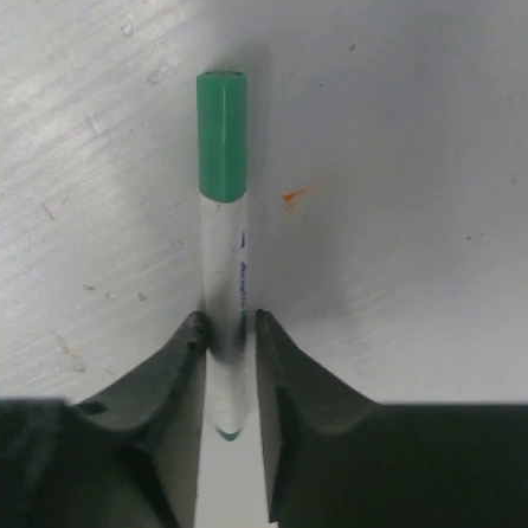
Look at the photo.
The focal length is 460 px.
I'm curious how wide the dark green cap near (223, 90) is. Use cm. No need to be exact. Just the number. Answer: 1
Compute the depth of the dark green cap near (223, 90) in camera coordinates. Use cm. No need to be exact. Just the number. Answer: 11
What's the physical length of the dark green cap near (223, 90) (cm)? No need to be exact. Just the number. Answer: 3
